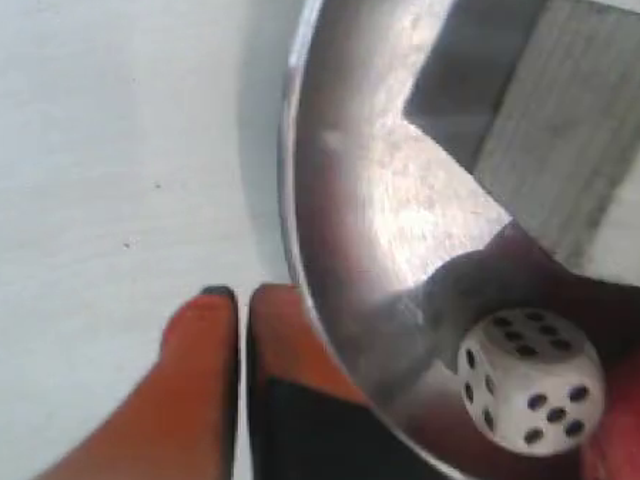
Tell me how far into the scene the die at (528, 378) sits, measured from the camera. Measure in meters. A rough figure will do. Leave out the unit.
0.17
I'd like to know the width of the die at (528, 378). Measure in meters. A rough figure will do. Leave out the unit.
0.04
